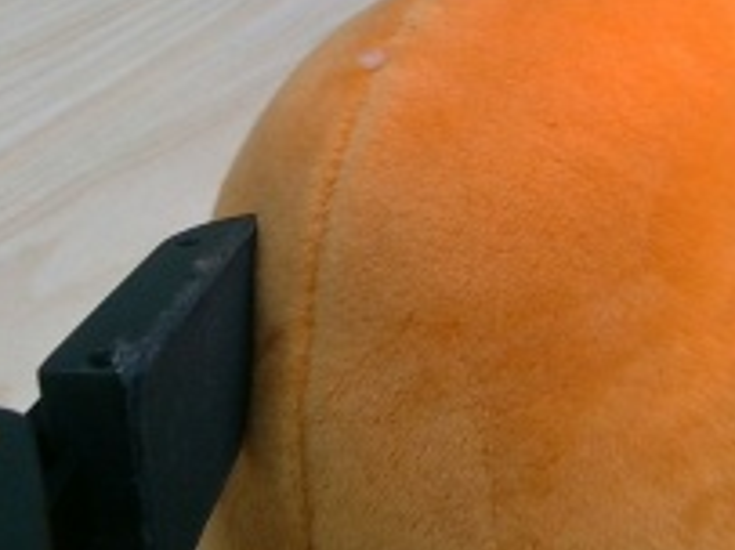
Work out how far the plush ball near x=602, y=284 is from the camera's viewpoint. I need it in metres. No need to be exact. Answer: 0.08
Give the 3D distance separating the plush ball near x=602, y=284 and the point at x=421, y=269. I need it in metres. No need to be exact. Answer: 0.02
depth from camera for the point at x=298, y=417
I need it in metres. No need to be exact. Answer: 0.08
